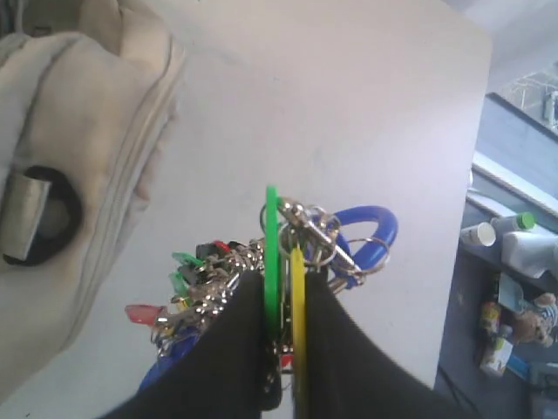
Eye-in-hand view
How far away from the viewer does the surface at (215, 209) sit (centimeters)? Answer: ~39.3 centimeters
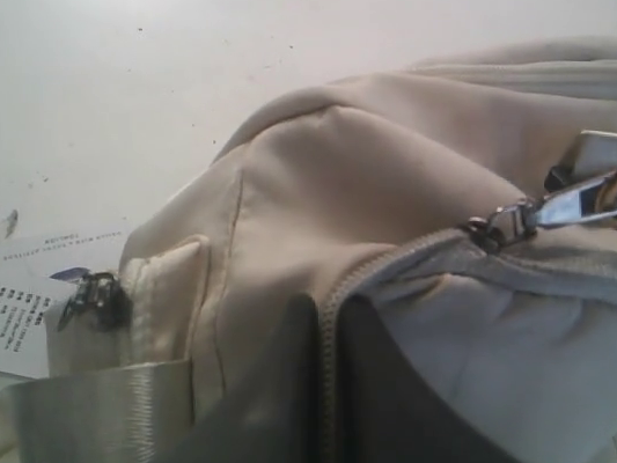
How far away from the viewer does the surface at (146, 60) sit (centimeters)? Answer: ~36.5 centimeters
